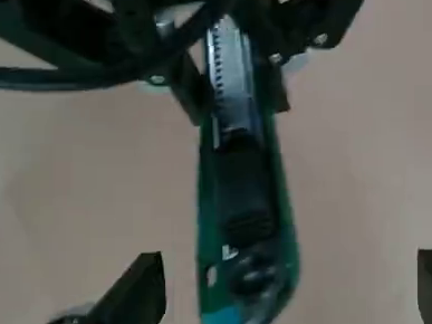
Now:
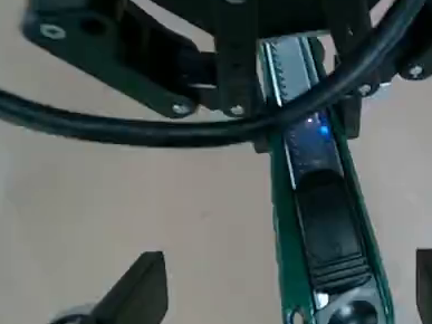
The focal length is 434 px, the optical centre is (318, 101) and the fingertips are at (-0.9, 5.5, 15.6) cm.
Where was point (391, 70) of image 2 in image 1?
[300, 40]
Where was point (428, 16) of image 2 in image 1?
out of view
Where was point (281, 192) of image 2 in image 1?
[204, 157]
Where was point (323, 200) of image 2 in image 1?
[239, 163]
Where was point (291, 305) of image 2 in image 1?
[205, 260]
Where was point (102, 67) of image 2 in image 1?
[16, 34]
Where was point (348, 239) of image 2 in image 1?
[256, 198]
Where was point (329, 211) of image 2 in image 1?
[244, 173]
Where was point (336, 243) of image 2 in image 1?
[244, 201]
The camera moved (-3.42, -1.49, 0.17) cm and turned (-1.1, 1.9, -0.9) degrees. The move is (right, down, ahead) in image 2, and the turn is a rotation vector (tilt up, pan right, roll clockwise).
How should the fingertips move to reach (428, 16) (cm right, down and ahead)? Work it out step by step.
Match in image 1: out of view, so can't triangulate
Depth ≈ 15.0 cm
Right of the camera = (x − centre x) × depth / focal length = (428 − 318) × 15.0 / 434 = 3.8 cm
Down from the camera = (y − centre y) × depth / focal length = (16 − 101) × 15.0 / 434 = -2.9 cm
Offset = (right, down, depth) − fingertips = (3.8, -2.9, 15.0) − (-0.9, 5.5, 15.6) = (4.7, -8.4, -0.6) cm
If I closed now, would that point be between the fingertips? no
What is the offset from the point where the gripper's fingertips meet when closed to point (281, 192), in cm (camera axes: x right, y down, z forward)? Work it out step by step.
Match in image 1: (204, 157)
Lens distortion: small
Corrected for the turn = (204, 157) rotated by (1.1, -1.9, 0.9) degrees = (188, 147)
Disparity in x = 188 − 281 = -93 px
Pixels from centre = 188 − 318 = -130 px
Depth = (focal length × move right − pixels from centre × move ahead) / disparity = (434 × (-3.42) − (-130) × 0.17) / (-93) = (-1484.28 − (-22.1)) / (-93) = -1462.18 / (-93) = 15.7 cm
Right of the camera = (x − centre x) × depth / focal length = (281 − 318) × 15.7 / 434 = -1.3 cm
Down from the camera = (y − centre y) × depth / focal length = (192 − 101) × 15.7 / 434 = 3.3 cm
Offset = (right, down, depth) − fingertips = (-1.3, 3.3, 15.7) − (-0.9, 5.5, 15.6) = (-0.4, -2.2, 0.1) cm
If I closed now, would that point be between the fingertips? no
